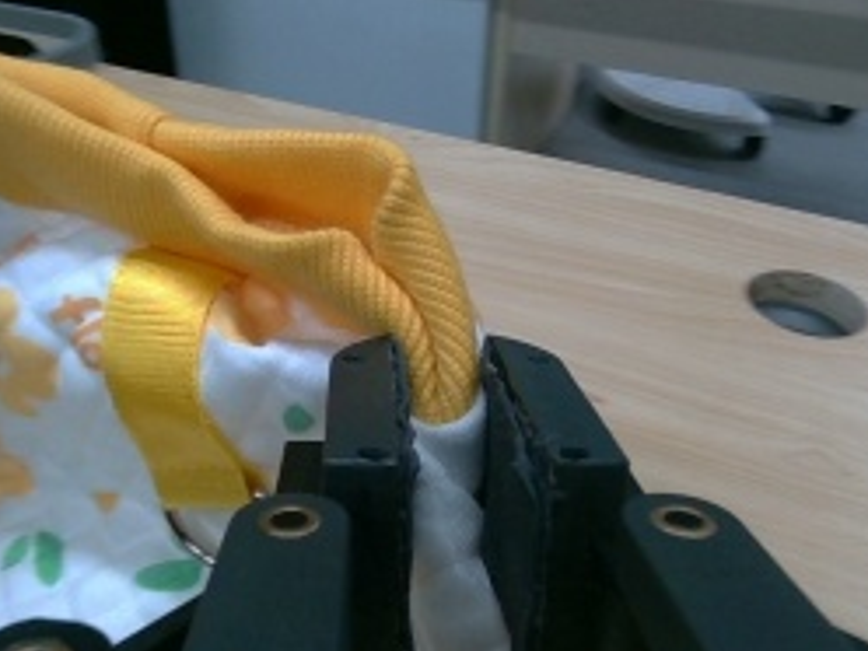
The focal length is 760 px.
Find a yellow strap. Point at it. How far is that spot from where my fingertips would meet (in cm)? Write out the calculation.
Where the fingertips would meet: pixel (433, 397), depth ≈ 11.2 cm
Yellow strap: pixel (166, 285), depth ≈ 10.2 cm
Forward = object depth - fingertip depth = 10.2 - 11.2 = -1.0 cm
Right of the fingertips ≈ -3.7 cm
Down from the fingertips ≈ -1.6 cm
Total distance = √(forward² + right² + down²) = √((-1.0)² + (-3.7)² + (-1.6)²) = 4.2 cm
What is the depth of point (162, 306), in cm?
10.0
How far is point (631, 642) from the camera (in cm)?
6.9
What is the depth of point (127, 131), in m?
0.112
